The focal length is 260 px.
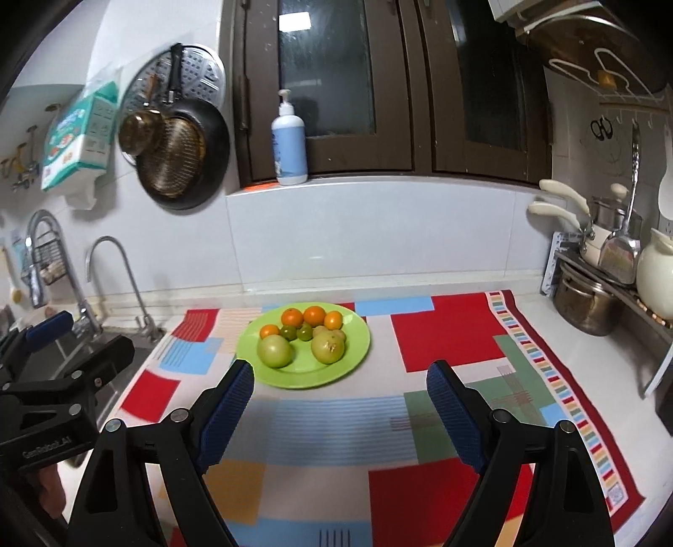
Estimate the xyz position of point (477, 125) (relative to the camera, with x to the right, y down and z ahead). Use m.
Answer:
(0.304, -0.364, 0.432)

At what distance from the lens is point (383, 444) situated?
258mm

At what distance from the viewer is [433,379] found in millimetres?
108

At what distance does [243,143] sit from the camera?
1.486ft

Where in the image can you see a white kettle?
(656,269)

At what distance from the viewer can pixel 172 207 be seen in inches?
16.91

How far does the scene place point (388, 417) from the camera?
0.29 m

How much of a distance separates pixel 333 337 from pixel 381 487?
215 mm

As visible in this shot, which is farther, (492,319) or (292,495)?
(492,319)

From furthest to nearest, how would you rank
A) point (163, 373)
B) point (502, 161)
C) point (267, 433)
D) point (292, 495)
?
1. point (502, 161)
2. point (163, 373)
3. point (267, 433)
4. point (292, 495)

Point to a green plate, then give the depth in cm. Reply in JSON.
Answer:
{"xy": [353, 356], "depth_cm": 37.8}

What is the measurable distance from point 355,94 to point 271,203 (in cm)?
28.9

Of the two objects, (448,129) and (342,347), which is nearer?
(342,347)

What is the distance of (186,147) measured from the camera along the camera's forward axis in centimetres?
35.0

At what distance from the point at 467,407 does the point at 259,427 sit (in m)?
0.29

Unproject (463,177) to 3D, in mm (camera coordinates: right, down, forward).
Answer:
(269, -243, 482)

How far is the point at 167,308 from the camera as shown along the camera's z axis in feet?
1.76

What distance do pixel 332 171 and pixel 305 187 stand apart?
9.0 centimetres

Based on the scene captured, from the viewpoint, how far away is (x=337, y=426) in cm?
28.6
